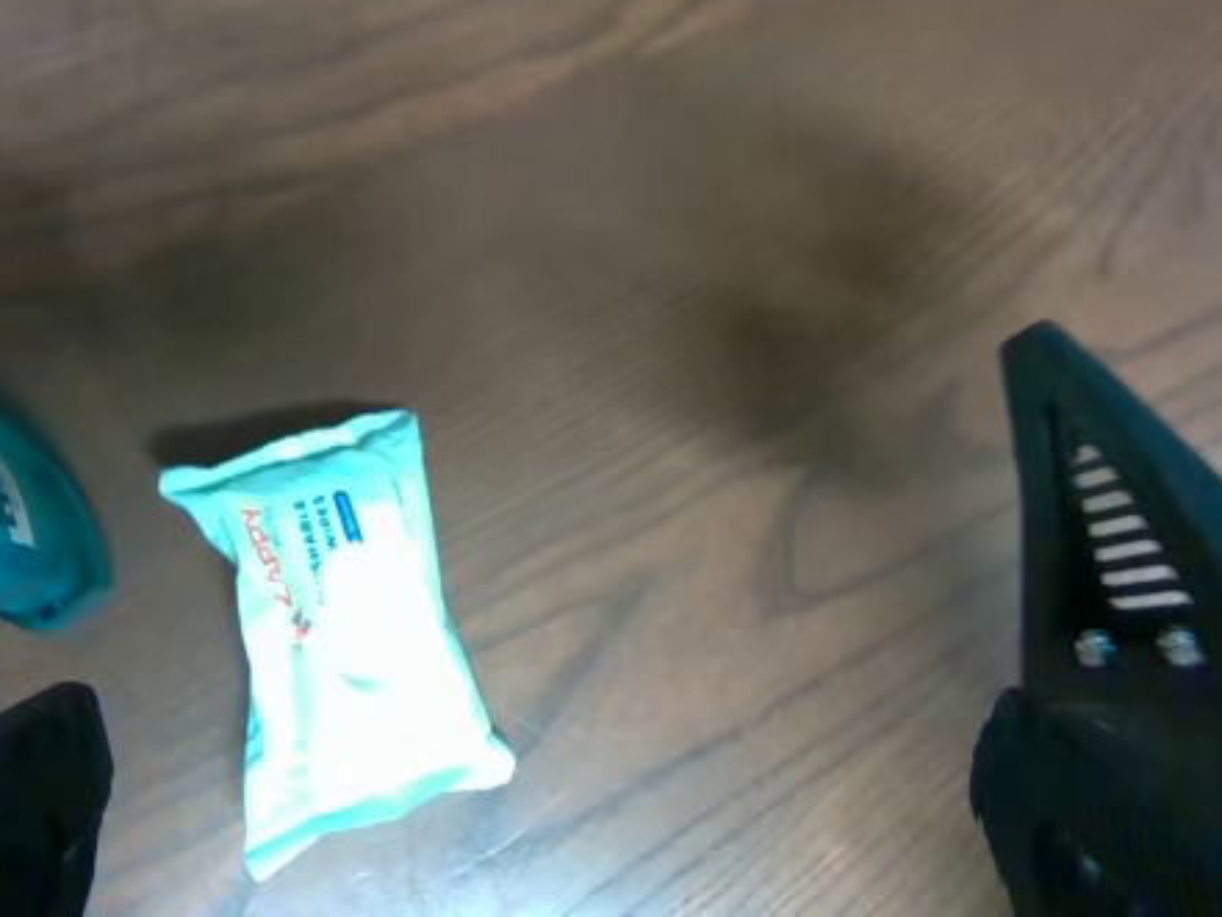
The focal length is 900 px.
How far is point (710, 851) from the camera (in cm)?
30.7
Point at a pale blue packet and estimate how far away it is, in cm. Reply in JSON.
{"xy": [372, 738], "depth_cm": 26.4}
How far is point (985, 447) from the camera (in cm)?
37.0
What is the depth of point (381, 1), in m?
0.348
